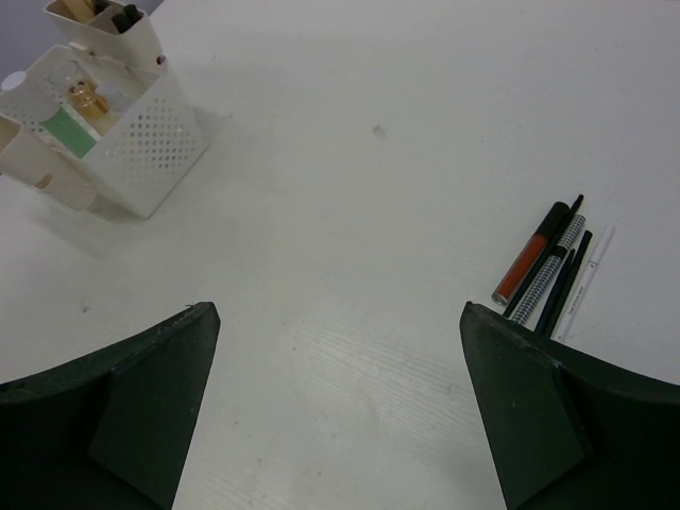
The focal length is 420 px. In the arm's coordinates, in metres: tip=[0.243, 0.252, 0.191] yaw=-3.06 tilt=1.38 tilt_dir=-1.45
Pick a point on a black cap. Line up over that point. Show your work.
Black cap: at (558, 211)
Going straight down, the gripper lands at: (397, 406)
Gap right in the picture ≈ 0.145 m
Gap up in the picture ≈ 0.146 m
Picture right, in the arm's axes = (cos(yaw), sin(yaw)) = (cos(-3.06), sin(-3.06)) = (-0.997, -0.082)
Picture up, in the arm's axes = (-sin(yaw), cos(yaw)) = (0.082, -0.997)
Move = gap right × picture right + gap up × picture up = 0.145 × (-0.997, -0.082) + 0.146 × (0.082, -0.997) = (-0.133, -0.157) m
Target = tip + move = (0.243, 0.252) + (-0.133, -0.157) = (0.110, 0.095) m
Length of the move = √((-0.133)² + (-0.157)²) = 0.206 m
Already lined up (within 0.02 m)? 0.206 ≥ 0.02, so no
